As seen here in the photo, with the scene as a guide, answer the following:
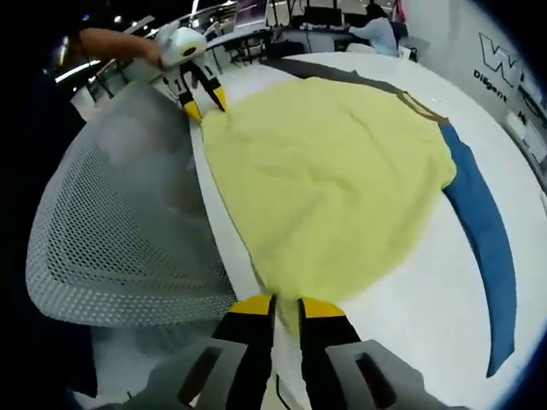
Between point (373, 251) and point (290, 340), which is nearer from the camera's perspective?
point (290, 340)

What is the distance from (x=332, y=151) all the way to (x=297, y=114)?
0.327ft

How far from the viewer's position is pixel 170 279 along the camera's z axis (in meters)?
0.104

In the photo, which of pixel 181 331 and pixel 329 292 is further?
pixel 329 292

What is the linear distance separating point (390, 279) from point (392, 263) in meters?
0.015

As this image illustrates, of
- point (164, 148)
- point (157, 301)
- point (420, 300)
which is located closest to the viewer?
point (157, 301)

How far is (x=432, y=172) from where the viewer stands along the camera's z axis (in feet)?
0.566

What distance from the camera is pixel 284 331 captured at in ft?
0.396

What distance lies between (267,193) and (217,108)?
24.6 centimetres

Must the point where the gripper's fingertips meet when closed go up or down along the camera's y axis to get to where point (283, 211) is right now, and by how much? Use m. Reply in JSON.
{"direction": "up", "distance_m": 0.058}

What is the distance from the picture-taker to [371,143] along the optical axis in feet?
0.671

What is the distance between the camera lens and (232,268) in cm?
15.1

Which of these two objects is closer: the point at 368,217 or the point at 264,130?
the point at 368,217

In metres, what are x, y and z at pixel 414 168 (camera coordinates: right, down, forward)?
(0.163, -0.057, 0.179)

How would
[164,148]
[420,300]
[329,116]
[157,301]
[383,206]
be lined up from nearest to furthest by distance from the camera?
[157,301] < [420,300] < [383,206] < [164,148] < [329,116]

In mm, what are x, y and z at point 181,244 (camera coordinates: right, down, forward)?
(-93, 28, 146)

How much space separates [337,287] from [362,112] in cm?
26.6

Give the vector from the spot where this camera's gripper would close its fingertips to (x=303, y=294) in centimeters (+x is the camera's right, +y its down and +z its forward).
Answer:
(0.5, 0.8, 0.4)

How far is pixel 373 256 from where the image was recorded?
5.52 inches

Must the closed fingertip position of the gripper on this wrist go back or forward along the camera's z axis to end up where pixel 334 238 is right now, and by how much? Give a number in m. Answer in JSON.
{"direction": "forward", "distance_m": 0.023}

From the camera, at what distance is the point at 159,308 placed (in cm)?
7.9

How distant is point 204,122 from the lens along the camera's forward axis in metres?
0.277

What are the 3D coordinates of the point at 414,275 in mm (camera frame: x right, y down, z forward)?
(118, 56, 126)

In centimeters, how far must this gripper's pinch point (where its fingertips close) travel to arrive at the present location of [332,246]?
4.6

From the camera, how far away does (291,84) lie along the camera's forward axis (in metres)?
0.317

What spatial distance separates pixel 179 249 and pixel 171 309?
0.064 meters
